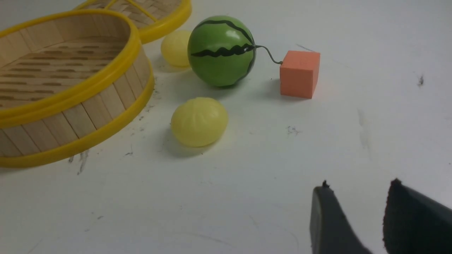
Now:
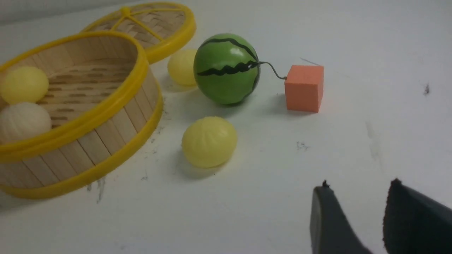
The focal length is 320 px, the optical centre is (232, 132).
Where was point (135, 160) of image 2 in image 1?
[122, 138]
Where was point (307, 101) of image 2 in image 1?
[301, 86]
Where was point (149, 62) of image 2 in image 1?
[142, 41]
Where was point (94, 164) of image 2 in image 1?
[78, 137]
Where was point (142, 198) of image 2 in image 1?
[127, 176]
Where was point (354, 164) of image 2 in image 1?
[345, 150]
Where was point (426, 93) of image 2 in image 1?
[420, 84]
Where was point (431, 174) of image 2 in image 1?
[421, 162]
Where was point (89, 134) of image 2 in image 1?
[75, 108]
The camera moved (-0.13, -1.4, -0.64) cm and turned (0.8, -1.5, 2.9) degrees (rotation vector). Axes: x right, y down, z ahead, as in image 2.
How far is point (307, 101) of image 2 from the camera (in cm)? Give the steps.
In image 1: (301, 86)
Lens distortion: small
Without the rotation = (301, 86) rotated by (-0.8, 1.5, -2.9) degrees = (307, 87)
Parallax in y = 87 - 101 = -14 px
Pixels from centre = 87 - 132 = -45 px
Depth = (focal length · move down - pixels from centre · move ahead) / parallax = (320 · (-1.4) - (-45) · (-0.64)) / (-14) = (-448 - 28.8) / (-14) = -476.8 / (-14) = 34.1 cm
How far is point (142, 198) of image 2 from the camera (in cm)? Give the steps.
In image 1: (127, 176)
Lens distortion: small
Without the rotation = (127, 176) rotated by (-0.8, 1.5, -2.9) degrees = (138, 185)
Parallax in y = 185 - 198 = -13 px
Pixels from centre = 185 - 132 = 53 px
Depth = (focal length · move down - pixels from centre · move ahead) / parallax = (320 · (-1.4) - 53 · (-0.64)) / (-13) = (-448 - (-33.92)) / (-13) = -414.08 / (-13) = 31.9 cm
